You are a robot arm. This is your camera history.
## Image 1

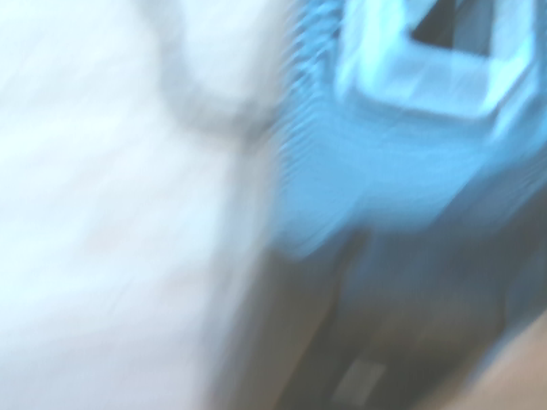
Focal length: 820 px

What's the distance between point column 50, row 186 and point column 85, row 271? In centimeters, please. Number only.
4.0
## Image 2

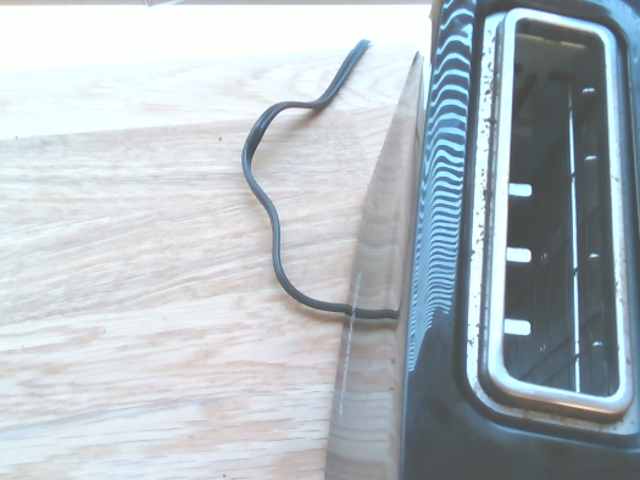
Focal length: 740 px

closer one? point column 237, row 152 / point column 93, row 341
point column 93, row 341
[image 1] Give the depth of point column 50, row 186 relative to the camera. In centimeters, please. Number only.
33.2
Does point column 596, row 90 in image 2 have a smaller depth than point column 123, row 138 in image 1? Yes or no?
yes
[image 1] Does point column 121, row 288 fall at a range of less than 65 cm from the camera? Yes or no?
yes
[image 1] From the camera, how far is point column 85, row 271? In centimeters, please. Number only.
31.8
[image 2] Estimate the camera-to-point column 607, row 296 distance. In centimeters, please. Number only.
19.4
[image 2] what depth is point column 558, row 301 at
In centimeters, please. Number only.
21.7
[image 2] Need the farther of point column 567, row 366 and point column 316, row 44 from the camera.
point column 316, row 44
